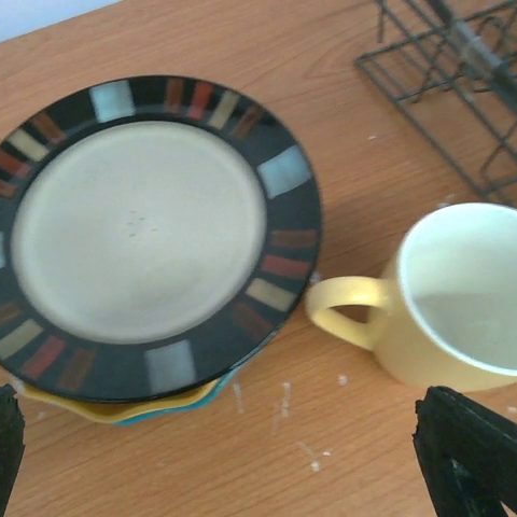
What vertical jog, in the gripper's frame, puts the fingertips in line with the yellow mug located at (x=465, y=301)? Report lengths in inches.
down: 2.2
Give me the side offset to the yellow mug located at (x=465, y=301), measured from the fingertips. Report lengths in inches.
right: 5.8
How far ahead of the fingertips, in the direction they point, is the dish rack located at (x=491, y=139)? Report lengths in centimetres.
27.5
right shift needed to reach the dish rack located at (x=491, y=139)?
Yes.
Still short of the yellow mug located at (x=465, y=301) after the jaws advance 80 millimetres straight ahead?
Yes.
